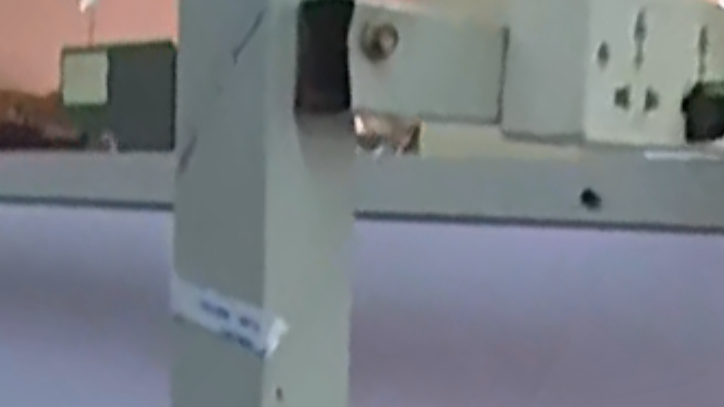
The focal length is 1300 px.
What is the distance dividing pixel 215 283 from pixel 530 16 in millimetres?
121

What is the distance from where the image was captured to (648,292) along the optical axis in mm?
495

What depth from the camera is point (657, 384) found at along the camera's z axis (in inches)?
20.09

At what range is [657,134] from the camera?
1.319 feet

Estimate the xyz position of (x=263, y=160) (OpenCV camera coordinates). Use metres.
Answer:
(-0.026, -0.011, 0.336)

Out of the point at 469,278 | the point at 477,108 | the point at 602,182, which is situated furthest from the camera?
the point at 602,182

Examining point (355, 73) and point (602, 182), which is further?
point (602, 182)

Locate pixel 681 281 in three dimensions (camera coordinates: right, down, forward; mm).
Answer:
(119, 29, 497)

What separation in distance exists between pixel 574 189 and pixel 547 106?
21.5cm

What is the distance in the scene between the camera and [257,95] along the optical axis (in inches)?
13.41

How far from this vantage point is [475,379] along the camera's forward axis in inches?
18.95

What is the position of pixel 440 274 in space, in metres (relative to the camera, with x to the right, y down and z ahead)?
(0.027, 0.025, 0.455)

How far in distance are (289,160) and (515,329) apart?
16.7 cm

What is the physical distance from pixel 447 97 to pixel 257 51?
0.197 ft

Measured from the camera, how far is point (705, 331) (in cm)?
50.8

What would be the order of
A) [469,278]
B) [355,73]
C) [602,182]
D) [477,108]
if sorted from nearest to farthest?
[355,73] < [477,108] < [469,278] < [602,182]

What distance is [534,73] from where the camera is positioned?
1.257ft

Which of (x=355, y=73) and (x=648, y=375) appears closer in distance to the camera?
(x=355, y=73)

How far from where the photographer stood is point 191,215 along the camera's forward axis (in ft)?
1.160

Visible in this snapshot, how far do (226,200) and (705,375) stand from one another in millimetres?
250

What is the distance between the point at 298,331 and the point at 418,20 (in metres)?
0.090

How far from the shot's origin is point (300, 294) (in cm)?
34.6
